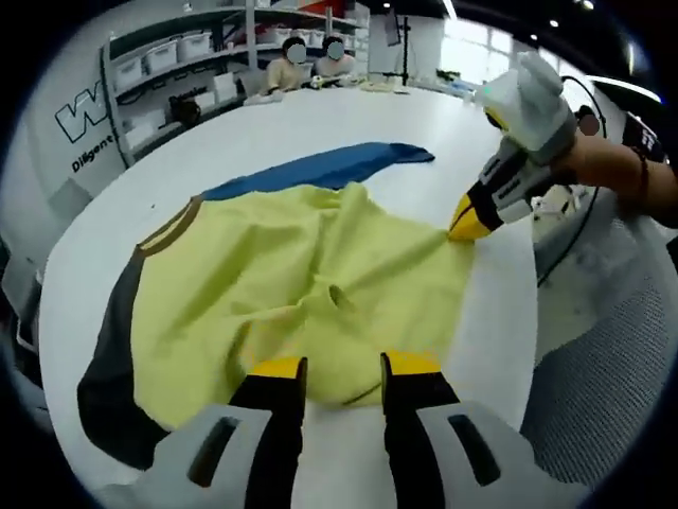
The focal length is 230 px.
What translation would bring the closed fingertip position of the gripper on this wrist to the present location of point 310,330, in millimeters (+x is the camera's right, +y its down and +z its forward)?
(-23, 7, 39)

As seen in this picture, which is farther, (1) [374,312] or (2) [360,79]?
(2) [360,79]

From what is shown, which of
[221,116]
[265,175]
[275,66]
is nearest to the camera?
[265,175]

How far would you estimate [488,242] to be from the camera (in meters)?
0.232

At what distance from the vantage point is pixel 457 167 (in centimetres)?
36.3

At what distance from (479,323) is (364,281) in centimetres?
11.2

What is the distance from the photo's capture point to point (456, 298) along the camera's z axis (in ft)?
0.603

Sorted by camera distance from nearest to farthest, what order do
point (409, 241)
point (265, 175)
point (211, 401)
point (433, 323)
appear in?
point (211, 401) → point (433, 323) → point (409, 241) → point (265, 175)

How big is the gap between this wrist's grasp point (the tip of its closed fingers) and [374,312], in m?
0.059

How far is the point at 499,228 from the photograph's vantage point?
0.250m

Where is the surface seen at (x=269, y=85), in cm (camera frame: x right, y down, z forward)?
(-63.6, -144.0, 144.2)

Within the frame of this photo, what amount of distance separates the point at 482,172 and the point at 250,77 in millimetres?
2294

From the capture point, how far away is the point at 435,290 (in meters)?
0.190

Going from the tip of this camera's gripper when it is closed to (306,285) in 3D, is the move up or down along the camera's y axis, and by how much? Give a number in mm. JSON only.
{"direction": "up", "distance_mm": 24}

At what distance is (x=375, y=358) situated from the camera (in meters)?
0.150

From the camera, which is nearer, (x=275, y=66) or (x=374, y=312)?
(x=374, y=312)

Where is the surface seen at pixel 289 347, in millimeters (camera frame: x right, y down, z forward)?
(-40, 68, 153)

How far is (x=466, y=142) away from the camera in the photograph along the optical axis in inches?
18.62

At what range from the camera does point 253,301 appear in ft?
0.563

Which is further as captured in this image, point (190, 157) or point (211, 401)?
point (190, 157)

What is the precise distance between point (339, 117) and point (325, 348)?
62.6cm

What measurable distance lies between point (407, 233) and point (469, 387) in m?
0.165

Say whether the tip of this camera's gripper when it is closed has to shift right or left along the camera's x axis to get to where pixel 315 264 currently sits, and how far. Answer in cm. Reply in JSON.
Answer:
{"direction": "left", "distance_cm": 2.4}

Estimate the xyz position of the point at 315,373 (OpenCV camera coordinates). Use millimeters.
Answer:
(-20, 84, 142)

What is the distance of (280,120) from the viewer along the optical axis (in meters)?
0.581

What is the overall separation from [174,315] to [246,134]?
0.537 meters

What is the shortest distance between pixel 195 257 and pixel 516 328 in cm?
34.1
